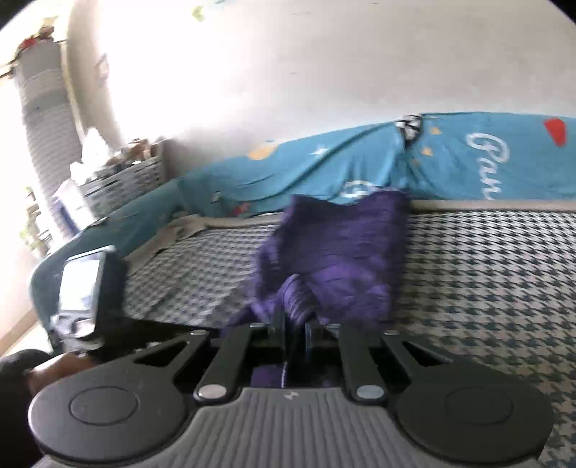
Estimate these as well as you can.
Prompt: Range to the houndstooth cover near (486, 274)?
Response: Relative to the camera, the houndstooth cover near (486, 274) sits at a depth of 24.2 cm.

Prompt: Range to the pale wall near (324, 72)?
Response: Relative to the camera, the pale wall near (324, 72) sits at a depth of 55.1 cm.

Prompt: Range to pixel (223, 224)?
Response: Relative to the camera, pixel (223, 224) sits at a depth of 69.7 cm.

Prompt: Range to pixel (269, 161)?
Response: Relative to the camera, pixel (269, 161) sits at a depth of 68.6 cm.

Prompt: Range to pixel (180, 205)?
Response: Relative to the camera, pixel (180, 205) sits at a depth of 76.7 cm.

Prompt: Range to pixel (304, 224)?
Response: Relative to the camera, pixel (304, 224) sits at a depth of 42.2 cm.

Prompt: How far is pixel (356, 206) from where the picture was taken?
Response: From the viewpoint of this photo, pixel (356, 206) is 47.0 cm away.

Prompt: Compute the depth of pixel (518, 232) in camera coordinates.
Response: The camera's distance to pixel (518, 232) comes out to 27.6 cm.

